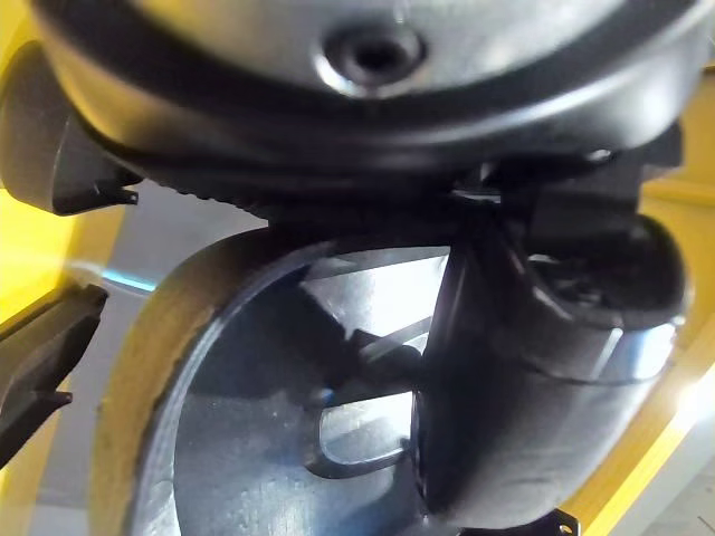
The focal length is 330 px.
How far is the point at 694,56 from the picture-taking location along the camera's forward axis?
0.039 m

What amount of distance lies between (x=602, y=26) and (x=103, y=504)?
11.3 centimetres

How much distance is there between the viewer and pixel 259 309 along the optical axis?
83 millimetres

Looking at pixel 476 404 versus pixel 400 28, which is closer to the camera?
pixel 400 28

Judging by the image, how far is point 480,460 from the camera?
6.2 centimetres

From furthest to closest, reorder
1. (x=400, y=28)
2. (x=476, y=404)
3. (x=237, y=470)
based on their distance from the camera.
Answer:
1. (x=237, y=470)
2. (x=476, y=404)
3. (x=400, y=28)

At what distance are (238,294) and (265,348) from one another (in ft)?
0.096

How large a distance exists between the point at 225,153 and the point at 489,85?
0.039 meters

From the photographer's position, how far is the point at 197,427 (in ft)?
0.272

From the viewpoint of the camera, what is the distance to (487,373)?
57 mm

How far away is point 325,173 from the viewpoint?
54mm

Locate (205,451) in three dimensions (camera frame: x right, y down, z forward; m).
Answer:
(-0.043, 0.042, 0.086)

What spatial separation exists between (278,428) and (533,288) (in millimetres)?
84

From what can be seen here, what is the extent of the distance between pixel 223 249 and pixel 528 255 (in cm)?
6.0

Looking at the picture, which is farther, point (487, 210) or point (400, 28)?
point (487, 210)

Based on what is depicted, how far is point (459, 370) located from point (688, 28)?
0.056 meters

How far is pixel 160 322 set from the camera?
6.7 centimetres

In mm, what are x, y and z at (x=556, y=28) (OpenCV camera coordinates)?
(22, -30, 39)

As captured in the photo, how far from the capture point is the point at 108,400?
6.9 cm

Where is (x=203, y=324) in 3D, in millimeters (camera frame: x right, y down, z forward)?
(-31, 7, 62)

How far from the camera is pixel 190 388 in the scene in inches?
3.13

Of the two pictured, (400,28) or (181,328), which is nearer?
(400,28)

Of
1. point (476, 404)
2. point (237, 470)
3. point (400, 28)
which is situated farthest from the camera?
point (237, 470)
